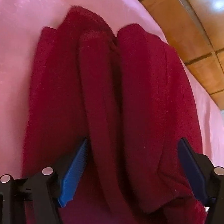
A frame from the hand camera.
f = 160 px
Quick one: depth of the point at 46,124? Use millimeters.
125 mm
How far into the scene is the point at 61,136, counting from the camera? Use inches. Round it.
5 in
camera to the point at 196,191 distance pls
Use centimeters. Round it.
7 cm
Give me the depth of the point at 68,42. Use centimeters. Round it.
15 cm
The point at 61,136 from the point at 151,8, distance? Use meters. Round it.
0.47 m
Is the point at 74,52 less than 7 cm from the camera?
No
